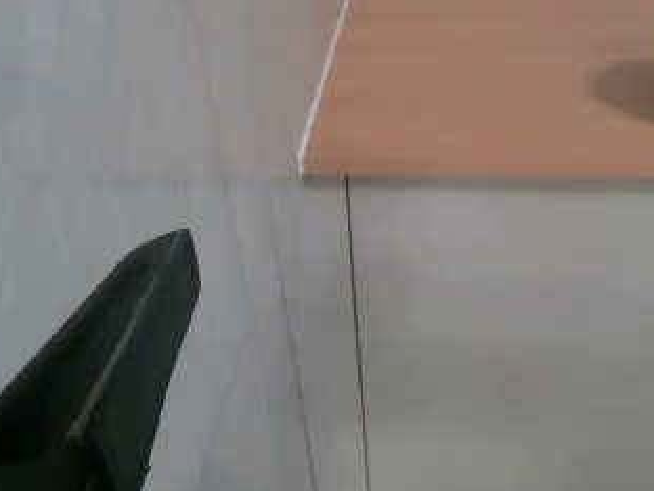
- the point at 451,330 distance to camera: 68 cm.
- the point at 420,456 distance to camera: 82 cm.
- the point at 195,189 distance to camera: 32 cm.
